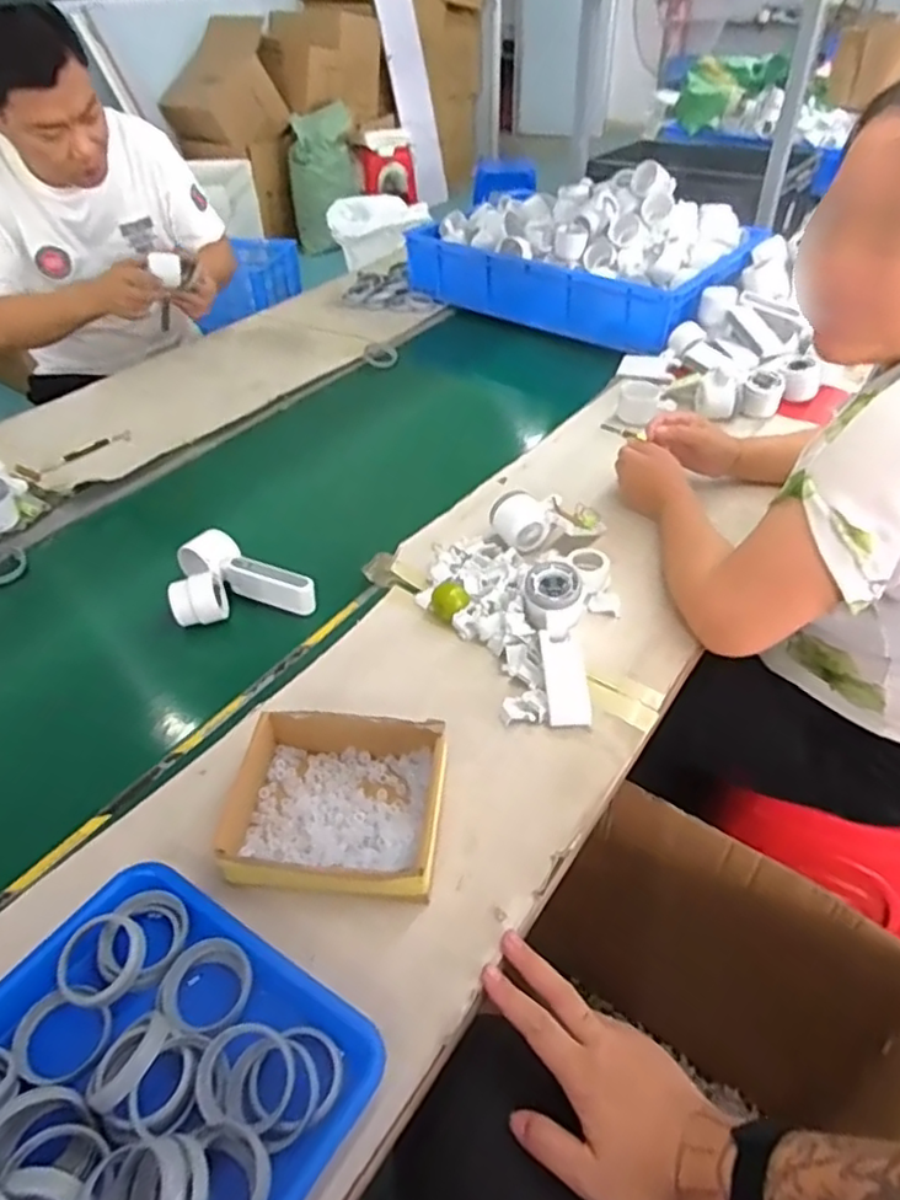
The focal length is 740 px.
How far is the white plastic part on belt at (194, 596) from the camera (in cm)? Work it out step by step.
Edges: (169, 608), (227, 593)
True size ≈ 6.3 cm
Size in the image = √((227 - 169)² + (608 - 593)²) = 60 px
Distance = focal length · true size / size in the image = 740 · 6.3 / 60 = 77.7 cm
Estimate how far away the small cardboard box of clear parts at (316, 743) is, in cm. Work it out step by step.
Edges: (221, 811), (440, 811)
True size ≈ 17.5 cm
Size in the image = 440 - 221 = 219 px
Distance = focal length · true size / size in the image = 740 · 17.5 / 219 = 59.1 cm
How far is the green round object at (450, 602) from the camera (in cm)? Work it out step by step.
Edges: (462, 584), (433, 615)
True size ≈ 4.5 cm
Size in the image = √((462 - 433)² + (615 - 584)²) = 42 px
Distance = focal length · true size / size in the image = 740 · 4.5 / 42 = 79.3 cm
